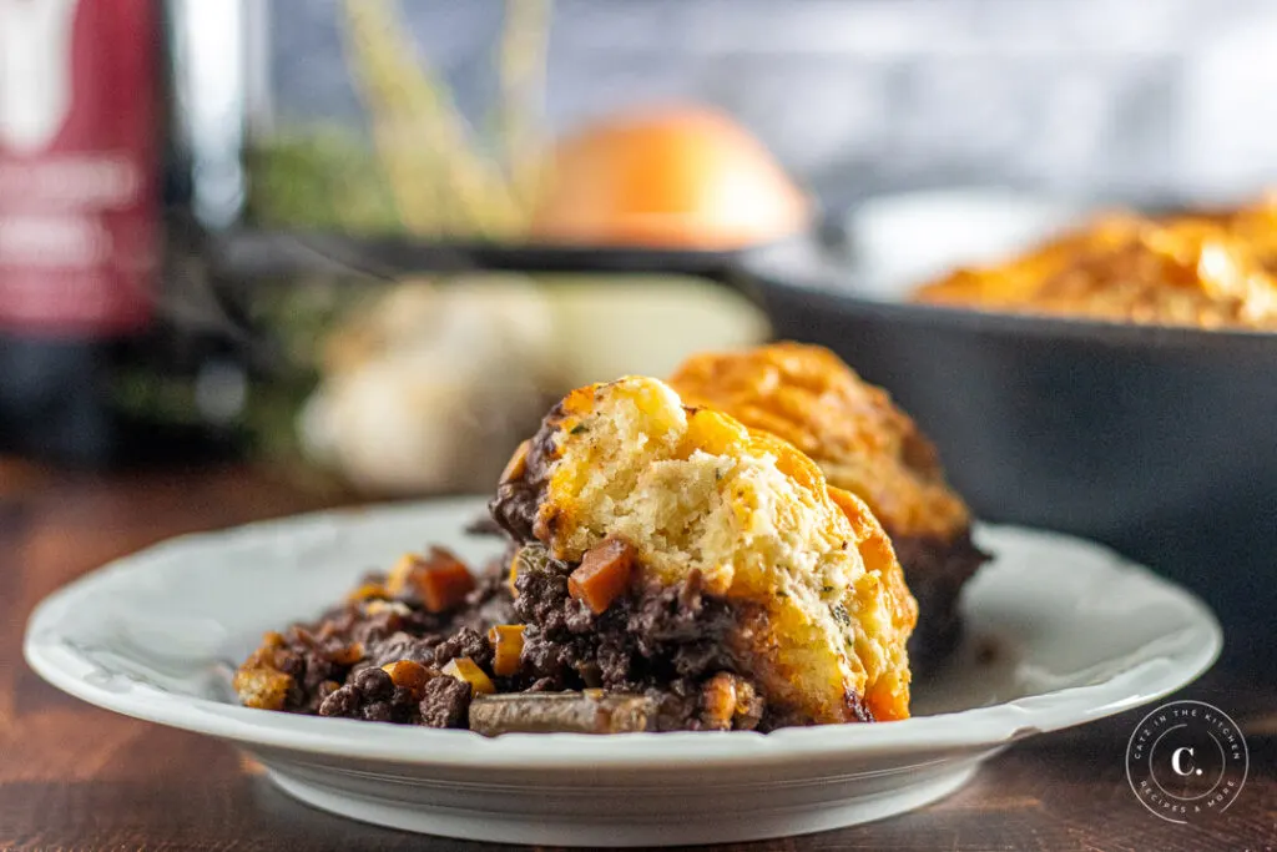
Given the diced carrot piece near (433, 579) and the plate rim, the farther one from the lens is the diced carrot piece.
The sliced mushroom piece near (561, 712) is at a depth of 41.4cm.
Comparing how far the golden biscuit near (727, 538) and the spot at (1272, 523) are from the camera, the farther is the spot at (1272, 523).
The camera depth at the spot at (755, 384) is 49.4cm.
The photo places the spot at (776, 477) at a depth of 42.6cm.
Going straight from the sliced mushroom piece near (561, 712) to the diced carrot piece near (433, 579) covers 8.7cm.
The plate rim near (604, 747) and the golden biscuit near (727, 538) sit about 4.9cm from each other.
